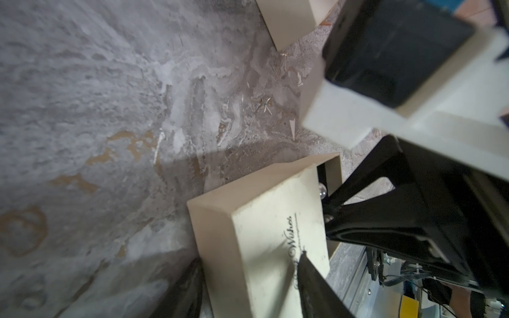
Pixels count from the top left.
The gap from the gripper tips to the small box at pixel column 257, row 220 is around 3.1 cm.
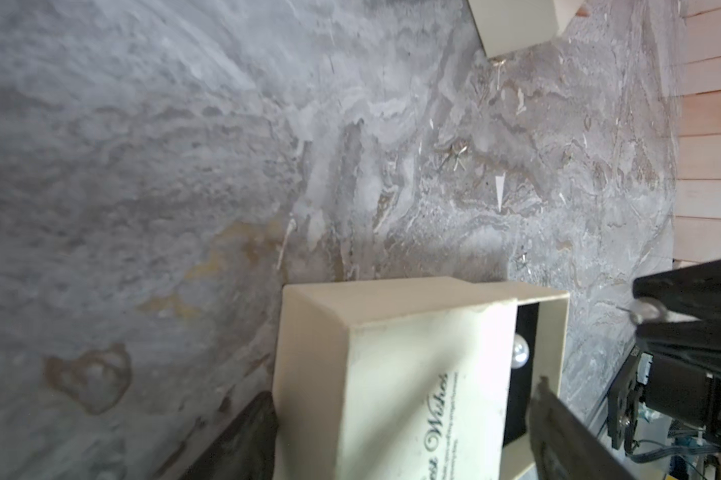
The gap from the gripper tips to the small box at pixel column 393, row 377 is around 1.6 cm.
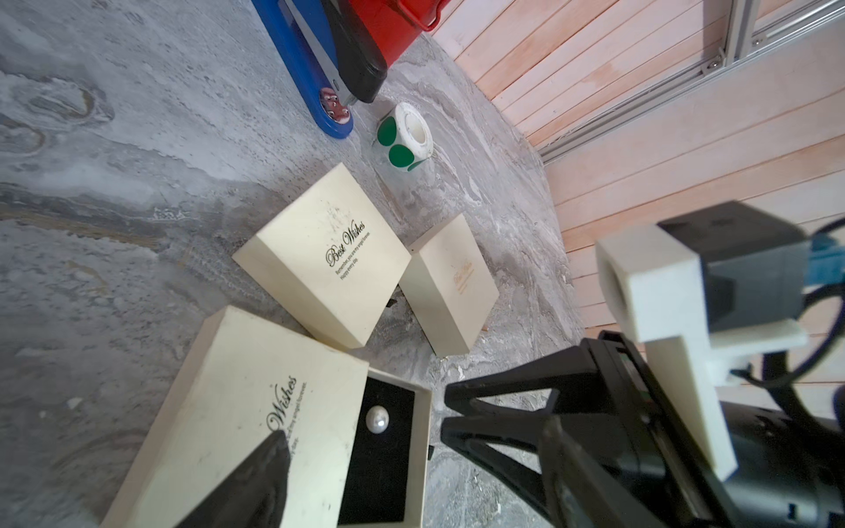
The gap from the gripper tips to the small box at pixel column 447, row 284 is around 15.4 cm.
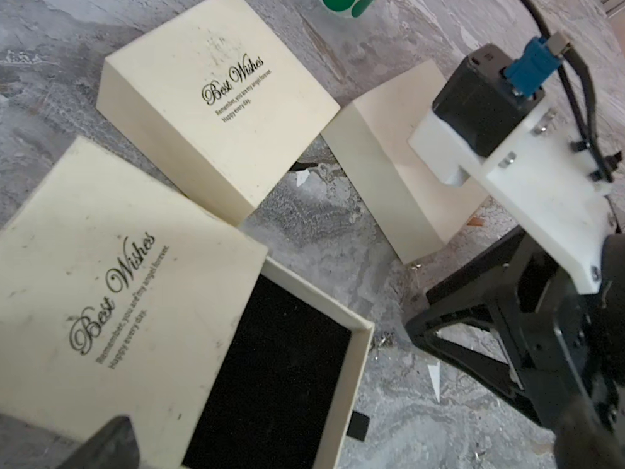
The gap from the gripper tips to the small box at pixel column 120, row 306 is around 8.4 cm.
